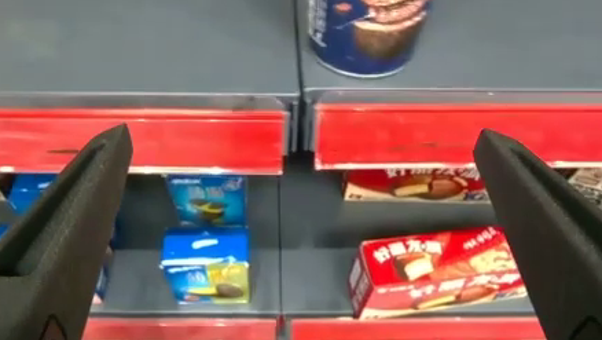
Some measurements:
Measured from the camera, the spot at pixel (x=421, y=77) is 259 mm away.
The scene depth at the spot at pixel (x=274, y=219) is 662 mm.
The spot at pixel (x=583, y=7) appears at a camera distance of 301 mm.
The camera sees the spot at pixel (x=337, y=114) at a depth of 250 mm.
The distance between the lens and the spot at pixel (x=580, y=24) is 292 mm.
